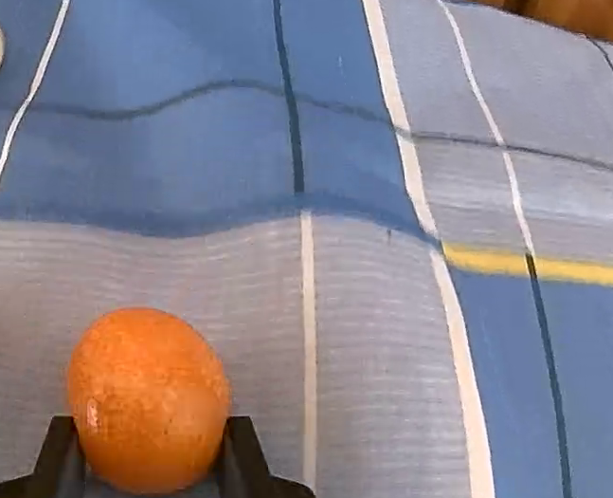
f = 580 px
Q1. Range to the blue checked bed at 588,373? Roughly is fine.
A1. approximately 15 centimetres

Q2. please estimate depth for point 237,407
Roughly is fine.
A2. approximately 12 centimetres

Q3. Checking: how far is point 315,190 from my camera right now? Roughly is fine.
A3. approximately 16 centimetres

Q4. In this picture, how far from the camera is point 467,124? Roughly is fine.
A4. approximately 20 centimetres

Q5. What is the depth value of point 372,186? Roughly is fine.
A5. approximately 18 centimetres

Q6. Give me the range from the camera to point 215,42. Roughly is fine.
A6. approximately 20 centimetres

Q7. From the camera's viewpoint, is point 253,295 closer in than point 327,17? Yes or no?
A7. yes

